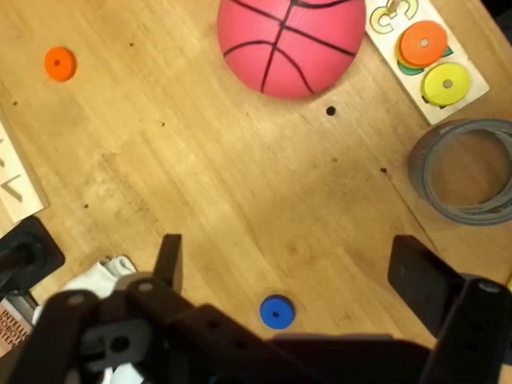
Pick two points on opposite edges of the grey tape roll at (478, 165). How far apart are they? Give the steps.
Physical size ≈ 8.8 cm
Opposite edges: (475, 120), (483, 225)
Apparent size = √((483 − 475)² + (225 − 120)²) = 105 px
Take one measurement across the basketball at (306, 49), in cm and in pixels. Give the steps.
Physical size ≈ 11.5 cm
Opposite edges: (221, 49), (358, 49)
Apparent size = 358 − 221 = 137 px
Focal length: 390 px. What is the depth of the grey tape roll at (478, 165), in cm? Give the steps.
Distance = focal length × physical size / apparent size = 390 × 8.8 / 105 = 32.7 cm
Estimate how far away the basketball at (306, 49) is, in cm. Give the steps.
Distance = focal length × physical size / apparent size = 390 × 11.5 / 137 = 32.7 cm
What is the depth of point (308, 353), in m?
0.090
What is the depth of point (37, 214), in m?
0.501
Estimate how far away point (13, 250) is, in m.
0.482
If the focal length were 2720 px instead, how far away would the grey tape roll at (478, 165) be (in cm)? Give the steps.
Distance = focal length × physical size / apparent size = 2720 × 8.8 / 105 = 228.0 cm
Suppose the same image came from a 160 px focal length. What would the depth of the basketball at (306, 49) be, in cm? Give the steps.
Distance = focal length × physical size / apparent size = 160 × 11.5 / 137 = 13.4 cm
